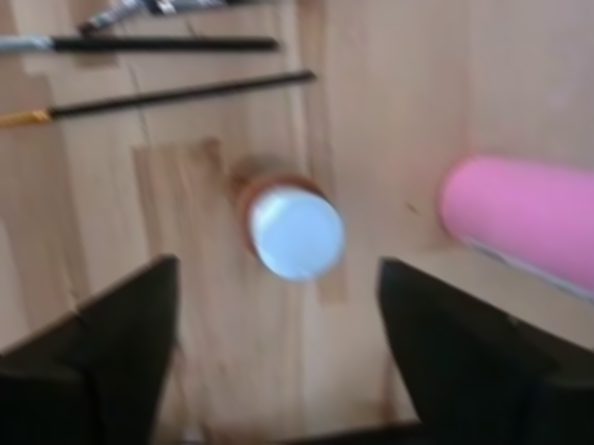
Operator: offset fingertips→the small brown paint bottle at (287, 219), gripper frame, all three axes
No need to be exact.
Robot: Right: 0 centimetres, up: 1 centimetre and forward: 3 centimetres
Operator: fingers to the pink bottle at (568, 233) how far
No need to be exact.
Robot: 12 centimetres
